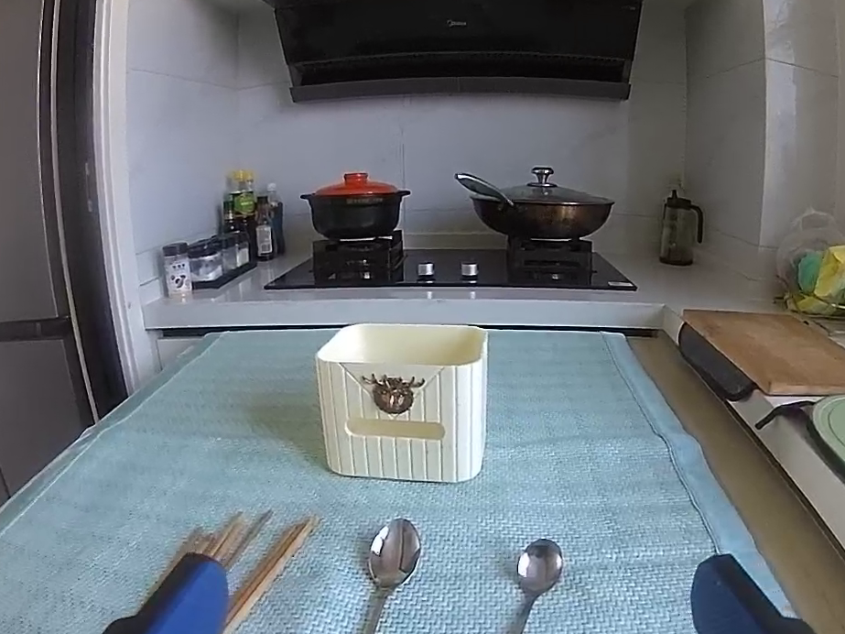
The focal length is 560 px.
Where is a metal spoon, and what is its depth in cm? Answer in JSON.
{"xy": [397, 542], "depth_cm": 43.4}
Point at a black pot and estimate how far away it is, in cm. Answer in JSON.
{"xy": [356, 208], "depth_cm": 116.0}
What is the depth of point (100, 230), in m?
0.882
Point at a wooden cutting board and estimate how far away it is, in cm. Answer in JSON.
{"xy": [788, 356], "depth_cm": 64.8}
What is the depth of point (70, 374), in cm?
101.0
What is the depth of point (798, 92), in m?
0.855
